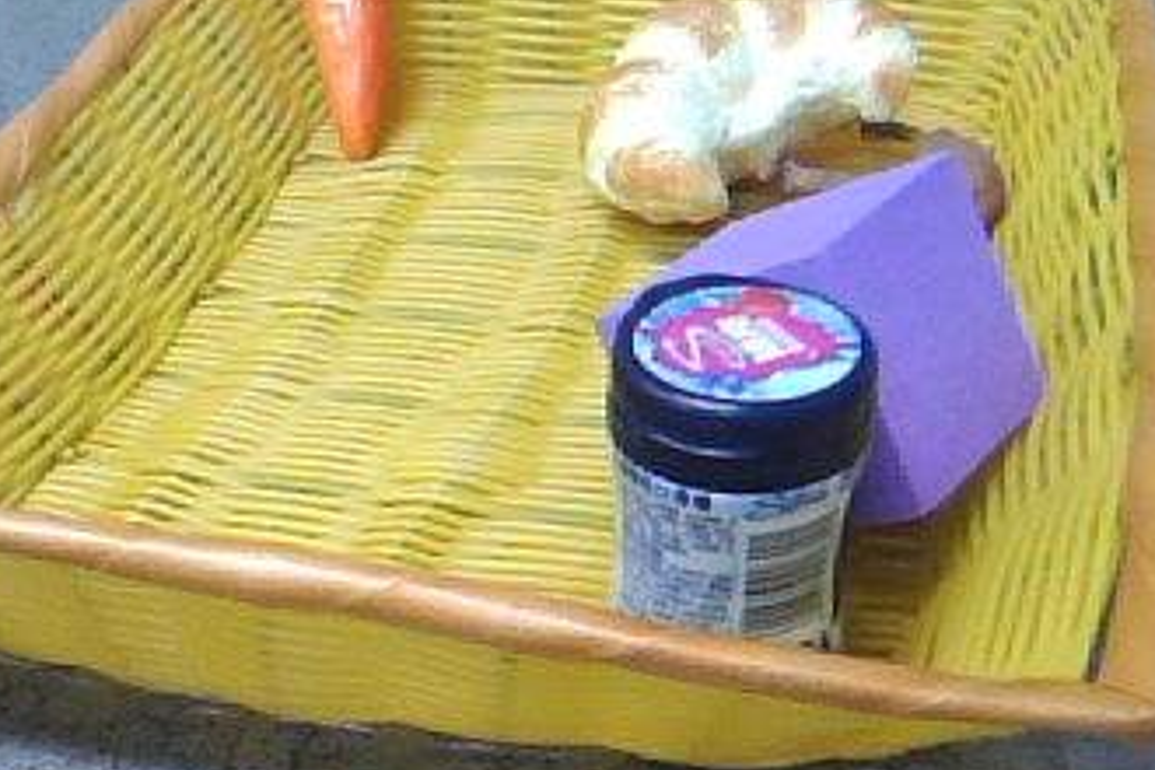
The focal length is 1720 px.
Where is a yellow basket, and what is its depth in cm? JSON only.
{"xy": [197, 404], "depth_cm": 45.9}
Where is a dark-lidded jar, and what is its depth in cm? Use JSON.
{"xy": [743, 393], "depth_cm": 30.3}
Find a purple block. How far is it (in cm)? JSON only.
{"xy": [890, 246], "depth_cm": 35.4}
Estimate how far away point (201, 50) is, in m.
0.540
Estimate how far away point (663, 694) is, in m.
0.303
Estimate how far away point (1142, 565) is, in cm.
30.2
